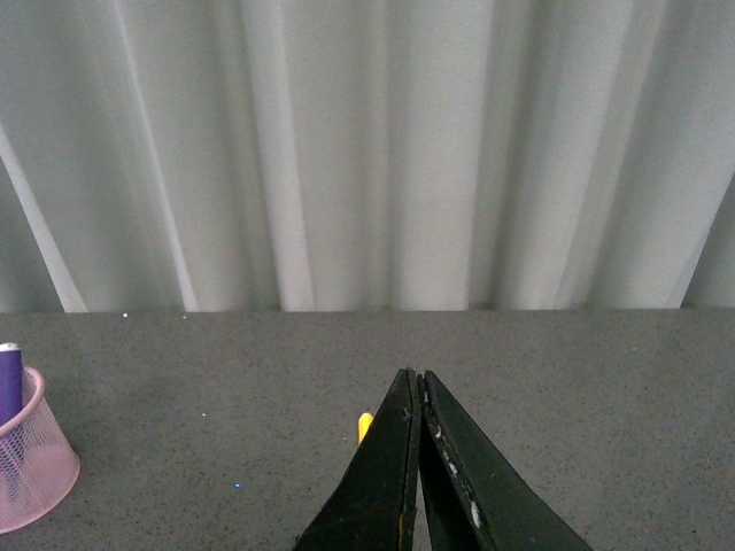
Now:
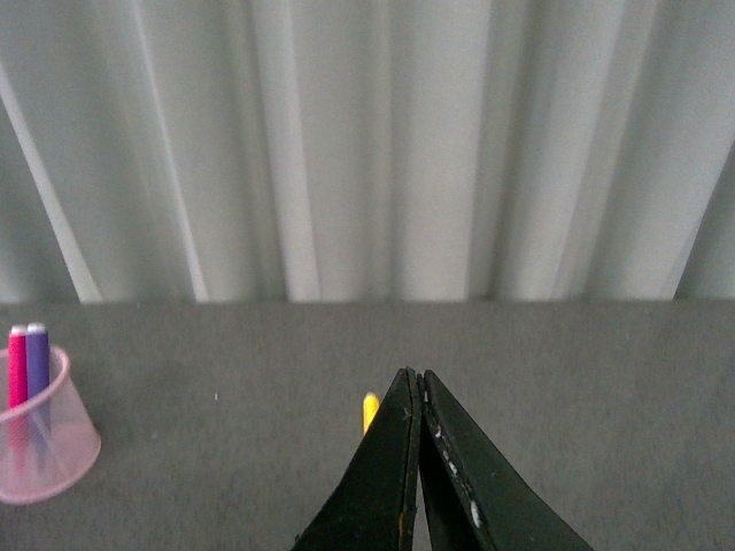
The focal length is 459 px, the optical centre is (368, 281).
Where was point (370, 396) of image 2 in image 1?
[366, 414]
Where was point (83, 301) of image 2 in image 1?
[67, 309]
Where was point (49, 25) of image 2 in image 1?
[25, 22]
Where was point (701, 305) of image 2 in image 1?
[709, 315]
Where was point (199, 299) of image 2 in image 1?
[188, 309]
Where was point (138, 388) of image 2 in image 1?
[121, 405]
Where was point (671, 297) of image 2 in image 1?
[678, 306]
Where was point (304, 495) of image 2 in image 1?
[296, 525]
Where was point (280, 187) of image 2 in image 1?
[272, 193]
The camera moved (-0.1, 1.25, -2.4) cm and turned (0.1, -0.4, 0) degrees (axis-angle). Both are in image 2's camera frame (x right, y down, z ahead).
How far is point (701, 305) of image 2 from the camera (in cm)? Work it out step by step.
In image 1: (709, 315)
Lens distortion: small
With the camera's turn undone = (709, 315) rotated by (-0.1, 0.4, 0) degrees = (714, 316)
Shift in x = 714 - 701 = 13 px
Pixels from centre = 714 - 368 = 346 px
Depth = (focal length * move right - pixels from centre * move ahead) / shift = (459 * (-0.1) - 346 * (-2.4)) / 13 = (-45.9 - (-830.4)) / 13 = 784.5 / 13 = 60.3 cm
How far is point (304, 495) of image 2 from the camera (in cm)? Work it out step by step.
In image 1: (296, 525)
Lens distortion: small
With the camera's turn undone = (296, 525) rotated by (-0.1, 0.4, 0) degrees = (299, 526)
Shift in y = 526 - 495 = 31 px
Pixels from centre = 526 - 281 = 245 px
Depth = (focal length * move down - pixels from centre * move ahead) / shift = (459 * 1.25 - 245 * (-2.4)) / 31 = (573.75 - (-588)) / 31 = 1161.75 / 31 = 37.5 cm
